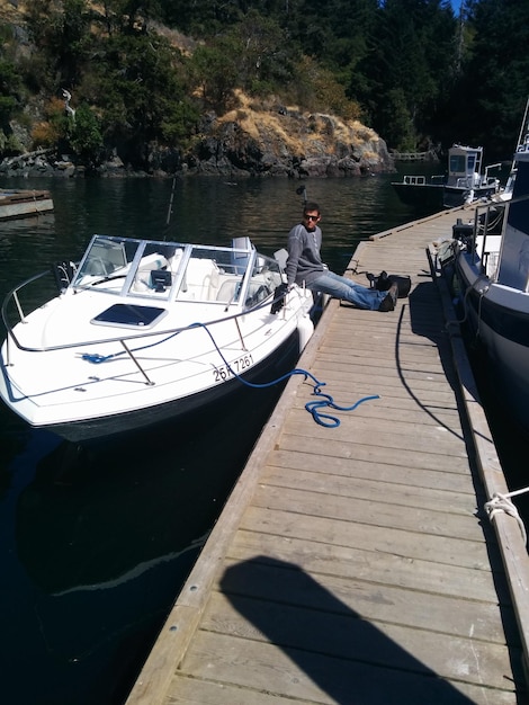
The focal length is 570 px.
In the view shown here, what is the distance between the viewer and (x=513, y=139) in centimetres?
7062

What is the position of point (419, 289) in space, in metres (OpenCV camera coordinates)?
(3.04, -1.23, 11.25)

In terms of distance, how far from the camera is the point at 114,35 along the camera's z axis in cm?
4994

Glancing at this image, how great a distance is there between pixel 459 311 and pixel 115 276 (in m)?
5.80

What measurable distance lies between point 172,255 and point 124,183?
35054 mm

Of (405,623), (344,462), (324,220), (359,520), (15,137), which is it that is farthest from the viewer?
(15,137)

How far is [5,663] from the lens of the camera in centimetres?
428

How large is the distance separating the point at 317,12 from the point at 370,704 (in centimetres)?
9088

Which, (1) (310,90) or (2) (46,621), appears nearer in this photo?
(2) (46,621)

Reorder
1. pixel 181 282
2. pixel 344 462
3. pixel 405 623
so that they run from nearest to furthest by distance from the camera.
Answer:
pixel 405 623 < pixel 344 462 < pixel 181 282

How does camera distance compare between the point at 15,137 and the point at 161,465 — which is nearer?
the point at 161,465

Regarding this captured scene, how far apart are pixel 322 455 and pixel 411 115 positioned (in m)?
83.6

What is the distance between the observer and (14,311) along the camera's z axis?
40.7 feet

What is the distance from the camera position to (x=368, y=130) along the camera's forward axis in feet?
193

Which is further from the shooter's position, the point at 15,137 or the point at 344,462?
the point at 15,137

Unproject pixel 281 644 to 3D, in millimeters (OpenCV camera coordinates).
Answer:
(106, 1769, 3469)

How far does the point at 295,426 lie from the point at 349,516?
1.61 m

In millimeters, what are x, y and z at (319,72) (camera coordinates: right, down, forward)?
(6159, -31559, 64625)

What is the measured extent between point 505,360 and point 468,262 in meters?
2.64

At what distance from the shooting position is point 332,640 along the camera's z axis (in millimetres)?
3488

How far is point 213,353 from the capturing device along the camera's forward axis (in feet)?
23.0

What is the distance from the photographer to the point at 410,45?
7556cm

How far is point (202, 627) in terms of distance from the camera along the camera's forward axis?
3.59 metres
